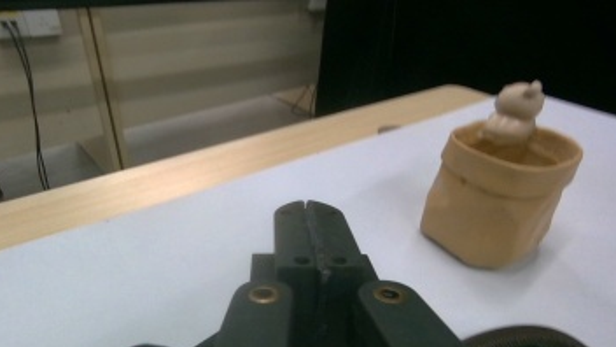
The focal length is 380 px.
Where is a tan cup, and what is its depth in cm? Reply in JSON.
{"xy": [497, 184], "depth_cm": 21.0}
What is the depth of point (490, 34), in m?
1.02
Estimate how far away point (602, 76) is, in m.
0.82
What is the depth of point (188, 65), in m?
1.39
